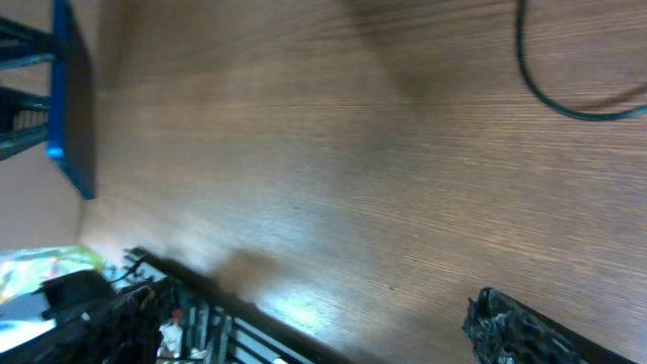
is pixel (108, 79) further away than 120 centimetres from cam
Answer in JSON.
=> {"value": false}
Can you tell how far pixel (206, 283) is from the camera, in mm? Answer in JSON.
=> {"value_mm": 471}
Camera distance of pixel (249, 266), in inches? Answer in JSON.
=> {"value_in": 16.3}
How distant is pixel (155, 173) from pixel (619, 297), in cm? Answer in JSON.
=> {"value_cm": 62.7}
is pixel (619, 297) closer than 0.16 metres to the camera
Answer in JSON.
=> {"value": false}
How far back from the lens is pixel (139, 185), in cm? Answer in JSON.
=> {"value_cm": 63.2}
